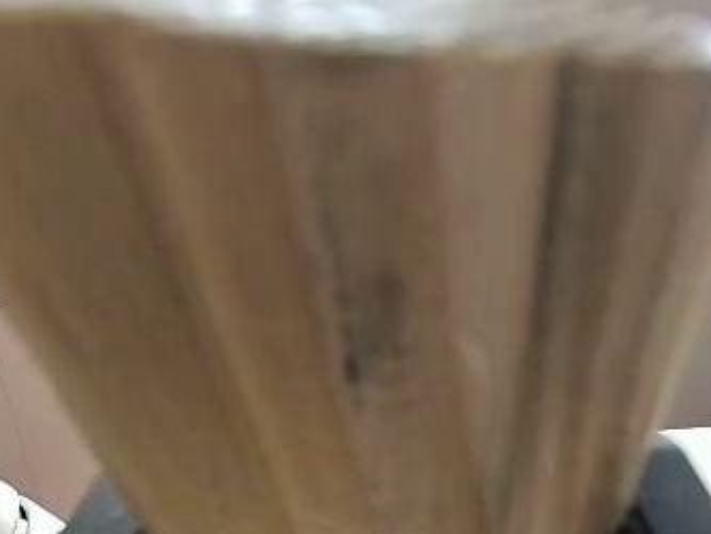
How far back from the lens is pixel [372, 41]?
44 millimetres
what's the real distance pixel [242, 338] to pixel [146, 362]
9 millimetres
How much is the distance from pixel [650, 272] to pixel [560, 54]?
19 millimetres
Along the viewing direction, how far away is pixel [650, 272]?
53 millimetres
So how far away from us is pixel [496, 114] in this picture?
46 millimetres
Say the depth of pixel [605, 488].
60 millimetres
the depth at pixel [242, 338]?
52 millimetres
